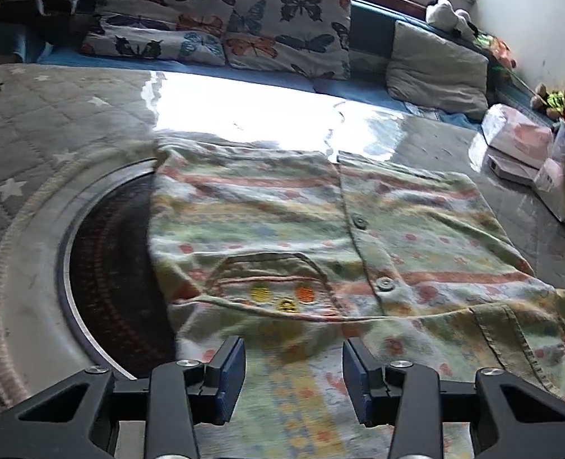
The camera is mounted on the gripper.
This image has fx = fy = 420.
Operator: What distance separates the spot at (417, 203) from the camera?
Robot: The camera is 15.1 inches from the spot at (417, 203).
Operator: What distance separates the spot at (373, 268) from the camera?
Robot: The camera is 11.5 inches from the spot at (373, 268).
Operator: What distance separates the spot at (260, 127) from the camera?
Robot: The camera is 17.3 inches from the spot at (260, 127).
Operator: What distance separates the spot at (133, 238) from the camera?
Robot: The camera is 10.5 inches from the spot at (133, 238).
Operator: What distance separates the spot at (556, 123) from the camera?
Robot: The camera is 66.3 inches from the spot at (556, 123).
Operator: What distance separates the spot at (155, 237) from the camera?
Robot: The camera is 10.3 inches from the spot at (155, 237).
